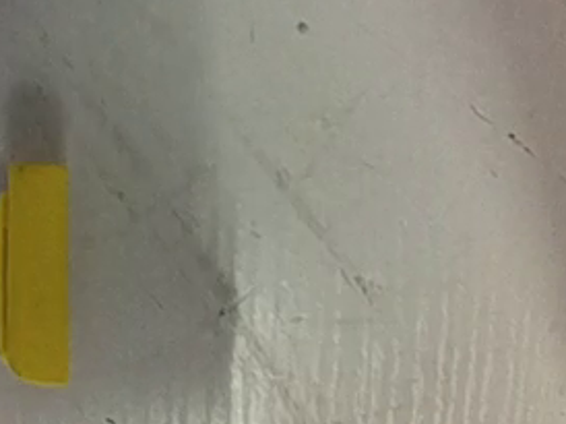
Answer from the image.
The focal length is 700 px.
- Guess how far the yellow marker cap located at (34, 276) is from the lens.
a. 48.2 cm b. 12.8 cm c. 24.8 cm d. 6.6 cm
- b. 12.8 cm
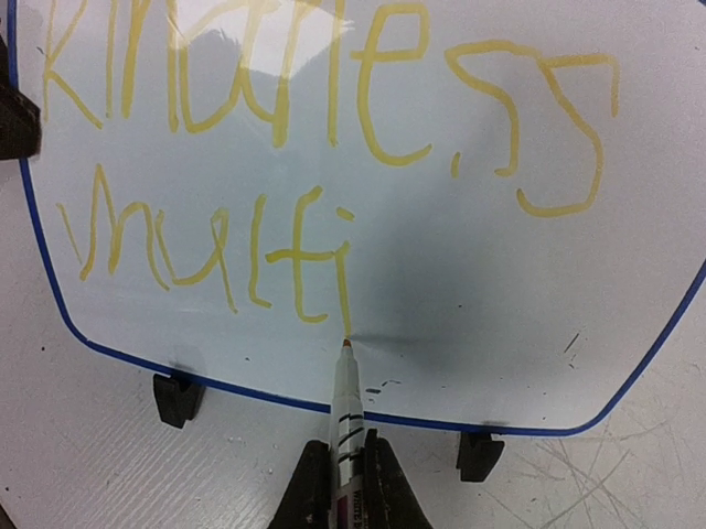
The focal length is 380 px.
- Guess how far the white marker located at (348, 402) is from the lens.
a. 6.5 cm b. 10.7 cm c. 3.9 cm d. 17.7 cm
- b. 10.7 cm
